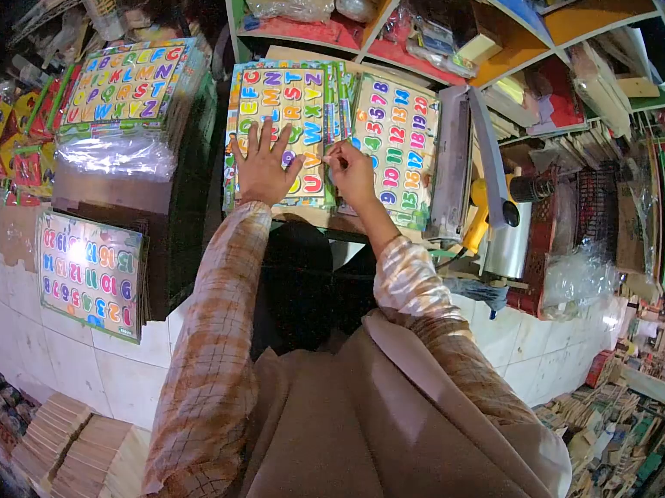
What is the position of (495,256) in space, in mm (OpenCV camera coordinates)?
(534, 23, 756)

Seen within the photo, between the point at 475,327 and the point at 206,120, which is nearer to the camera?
the point at 206,120

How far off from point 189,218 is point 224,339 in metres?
0.42

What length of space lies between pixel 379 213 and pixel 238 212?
21.7 cm

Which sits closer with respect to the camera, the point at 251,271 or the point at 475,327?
the point at 251,271

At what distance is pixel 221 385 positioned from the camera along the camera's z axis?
0.19 m

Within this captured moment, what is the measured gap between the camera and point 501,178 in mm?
397

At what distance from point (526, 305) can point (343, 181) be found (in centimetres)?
88.2

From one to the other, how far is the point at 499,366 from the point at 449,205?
1142mm

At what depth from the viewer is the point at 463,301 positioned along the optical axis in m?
1.04

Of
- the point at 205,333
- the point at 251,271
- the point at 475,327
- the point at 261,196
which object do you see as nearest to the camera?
the point at 205,333

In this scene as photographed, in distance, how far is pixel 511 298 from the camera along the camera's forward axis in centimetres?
85.6

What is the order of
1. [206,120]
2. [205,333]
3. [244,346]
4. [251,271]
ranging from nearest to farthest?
[205,333], [244,346], [251,271], [206,120]

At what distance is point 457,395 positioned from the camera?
0.17m

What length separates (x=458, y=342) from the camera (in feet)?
0.93

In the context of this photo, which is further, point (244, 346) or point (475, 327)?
point (475, 327)

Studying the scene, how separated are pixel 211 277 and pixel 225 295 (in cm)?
3.0

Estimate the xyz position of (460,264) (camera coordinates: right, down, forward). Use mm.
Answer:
(469, 58, 899)

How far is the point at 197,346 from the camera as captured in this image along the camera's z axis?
210 mm

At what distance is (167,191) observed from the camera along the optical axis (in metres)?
0.45

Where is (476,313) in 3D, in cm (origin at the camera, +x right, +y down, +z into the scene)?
(64.1, 28.9, 104.2)

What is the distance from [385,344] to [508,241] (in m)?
0.69

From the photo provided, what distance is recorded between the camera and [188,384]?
0.18m
